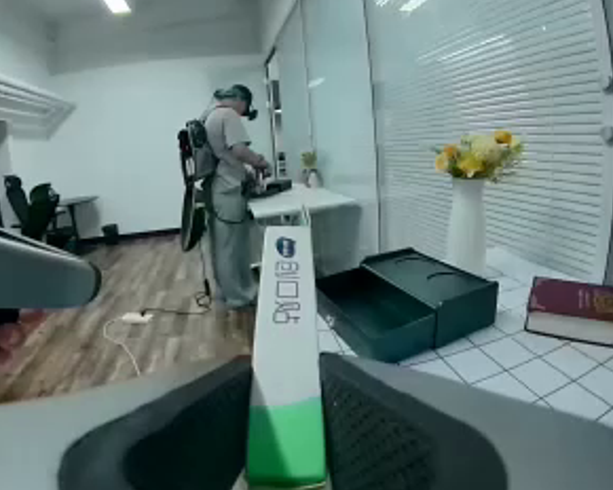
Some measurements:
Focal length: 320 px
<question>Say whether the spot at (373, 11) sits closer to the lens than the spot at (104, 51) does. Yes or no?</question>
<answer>yes</answer>
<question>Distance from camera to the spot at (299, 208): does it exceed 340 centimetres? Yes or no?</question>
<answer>no</answer>
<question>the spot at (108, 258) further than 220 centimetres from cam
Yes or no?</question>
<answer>yes</answer>
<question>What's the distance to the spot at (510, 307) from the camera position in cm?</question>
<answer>about 58 centimetres</answer>
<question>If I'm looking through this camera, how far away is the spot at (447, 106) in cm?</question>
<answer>about 101 centimetres</answer>
